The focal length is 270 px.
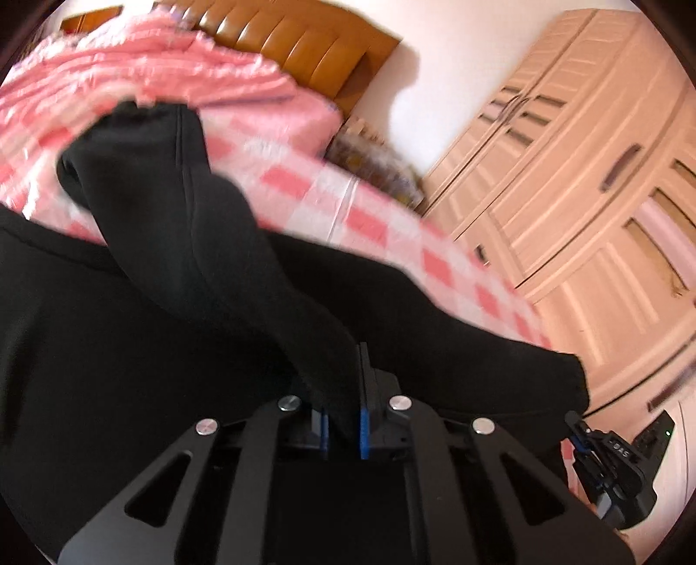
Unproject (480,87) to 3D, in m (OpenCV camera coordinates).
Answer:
(0.767, -1.152, 1.085)

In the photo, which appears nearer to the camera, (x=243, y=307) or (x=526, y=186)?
(x=243, y=307)

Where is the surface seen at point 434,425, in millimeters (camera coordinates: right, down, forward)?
(25, 40, 68)

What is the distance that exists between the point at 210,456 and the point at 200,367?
8.3 cm

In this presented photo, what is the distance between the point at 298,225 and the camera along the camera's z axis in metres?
0.26

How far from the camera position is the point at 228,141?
292mm

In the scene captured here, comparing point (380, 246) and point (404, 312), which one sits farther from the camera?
point (380, 246)

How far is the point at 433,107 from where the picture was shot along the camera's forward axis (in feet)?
4.08

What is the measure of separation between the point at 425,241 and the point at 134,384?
0.38m

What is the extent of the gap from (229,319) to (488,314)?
354 millimetres

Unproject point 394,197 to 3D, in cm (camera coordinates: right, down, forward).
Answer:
(23.8, -44.7, 128.9)

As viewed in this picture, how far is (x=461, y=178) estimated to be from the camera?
111.7 cm

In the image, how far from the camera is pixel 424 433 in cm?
6.4

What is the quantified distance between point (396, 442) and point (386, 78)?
1640mm

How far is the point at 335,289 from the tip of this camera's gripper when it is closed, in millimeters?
64

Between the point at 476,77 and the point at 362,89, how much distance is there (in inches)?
26.60

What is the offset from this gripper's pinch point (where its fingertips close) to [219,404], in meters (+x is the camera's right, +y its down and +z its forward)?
(-0.066, 0.026, -0.013)

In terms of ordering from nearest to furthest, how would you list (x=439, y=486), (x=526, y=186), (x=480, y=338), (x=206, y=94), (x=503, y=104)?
(x=439, y=486)
(x=480, y=338)
(x=206, y=94)
(x=526, y=186)
(x=503, y=104)

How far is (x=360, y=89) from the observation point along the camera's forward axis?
1168mm

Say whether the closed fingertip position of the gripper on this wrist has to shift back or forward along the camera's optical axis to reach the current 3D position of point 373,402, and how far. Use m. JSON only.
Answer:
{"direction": "back", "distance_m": 0.051}

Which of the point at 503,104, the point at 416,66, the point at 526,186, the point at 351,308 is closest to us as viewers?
the point at 351,308

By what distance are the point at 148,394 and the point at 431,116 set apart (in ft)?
5.54

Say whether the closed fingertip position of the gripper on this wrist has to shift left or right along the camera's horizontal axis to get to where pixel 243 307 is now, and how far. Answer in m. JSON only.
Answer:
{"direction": "left", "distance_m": 0.056}

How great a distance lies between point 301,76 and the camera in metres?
1.05

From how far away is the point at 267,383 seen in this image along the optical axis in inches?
5.26

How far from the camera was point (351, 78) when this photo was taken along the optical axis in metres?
1.10

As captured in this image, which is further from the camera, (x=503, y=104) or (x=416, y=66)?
(x=416, y=66)
